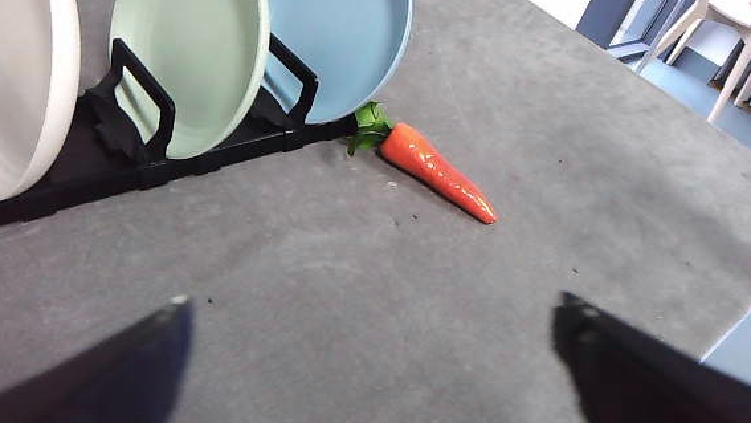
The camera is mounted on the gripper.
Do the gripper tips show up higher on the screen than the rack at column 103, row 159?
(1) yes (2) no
2
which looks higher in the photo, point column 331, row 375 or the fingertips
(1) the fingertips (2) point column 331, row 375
1
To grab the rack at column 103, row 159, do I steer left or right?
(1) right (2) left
2
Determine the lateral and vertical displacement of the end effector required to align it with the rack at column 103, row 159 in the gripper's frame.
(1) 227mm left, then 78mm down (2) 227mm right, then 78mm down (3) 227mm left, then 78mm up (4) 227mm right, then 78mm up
1
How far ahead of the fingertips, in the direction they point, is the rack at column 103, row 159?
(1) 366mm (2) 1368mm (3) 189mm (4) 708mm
1
